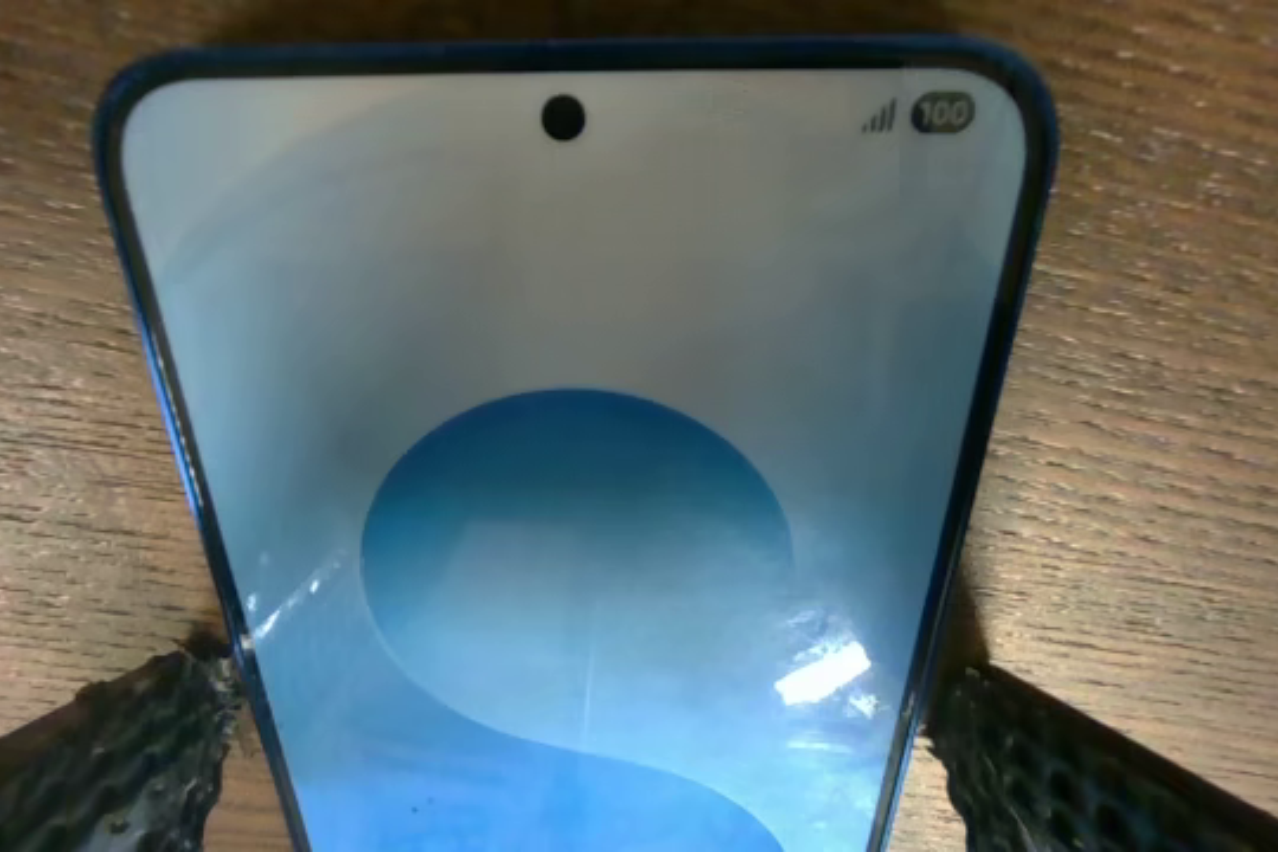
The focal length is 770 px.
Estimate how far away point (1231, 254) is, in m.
0.072
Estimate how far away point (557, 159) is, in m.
0.064
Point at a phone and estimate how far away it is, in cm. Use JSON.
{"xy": [578, 294], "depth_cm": 6.9}
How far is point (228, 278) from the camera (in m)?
0.069
